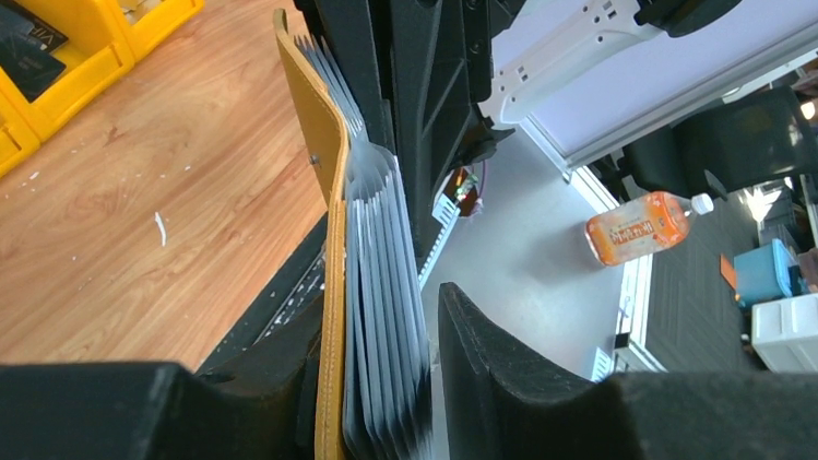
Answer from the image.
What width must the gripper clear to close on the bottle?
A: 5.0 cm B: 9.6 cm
B
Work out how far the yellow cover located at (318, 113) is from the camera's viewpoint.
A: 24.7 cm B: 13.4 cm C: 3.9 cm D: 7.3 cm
B
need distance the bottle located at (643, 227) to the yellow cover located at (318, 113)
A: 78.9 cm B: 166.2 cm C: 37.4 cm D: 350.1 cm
A
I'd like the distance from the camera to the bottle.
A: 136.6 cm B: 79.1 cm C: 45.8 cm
B
